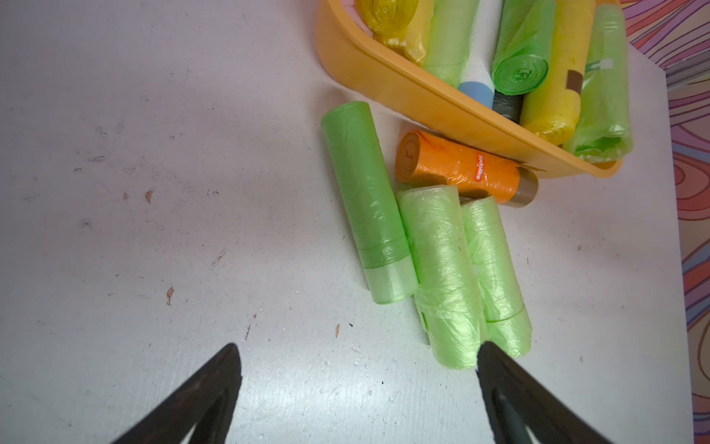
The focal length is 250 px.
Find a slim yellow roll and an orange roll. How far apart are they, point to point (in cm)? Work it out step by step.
Slim yellow roll: at (551, 105), depth ~ 22.1 cm
Orange roll: at (435, 161), depth ~ 20.9 cm
Offset across the image ~ 11.8 cm
Depth offset = 22.1 - 20.9 = 1.2 cm
Straight-line distance = sqrt(offset across the image**2 + depth offset**2) = sqrt(11.8**2 + 1.2**2) = 11.9 cm
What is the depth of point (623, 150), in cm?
24.1
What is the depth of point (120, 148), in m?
0.162
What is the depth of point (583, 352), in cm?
32.3
